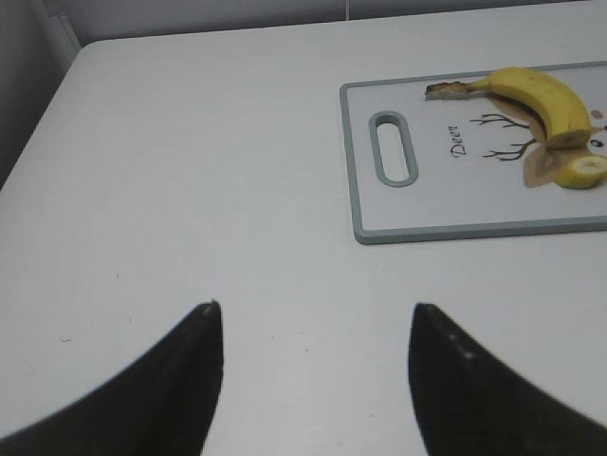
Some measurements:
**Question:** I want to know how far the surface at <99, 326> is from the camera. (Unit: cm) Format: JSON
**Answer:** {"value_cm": 38.6}

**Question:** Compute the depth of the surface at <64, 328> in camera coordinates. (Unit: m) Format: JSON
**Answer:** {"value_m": 0.388}

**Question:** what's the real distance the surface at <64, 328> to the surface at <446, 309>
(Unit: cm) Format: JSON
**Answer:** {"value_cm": 31.0}

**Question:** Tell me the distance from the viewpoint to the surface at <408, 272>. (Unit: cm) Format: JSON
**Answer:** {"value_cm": 38.9}

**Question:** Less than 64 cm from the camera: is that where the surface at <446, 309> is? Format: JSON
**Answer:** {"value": true}

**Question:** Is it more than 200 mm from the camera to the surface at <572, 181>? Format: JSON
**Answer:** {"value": true}

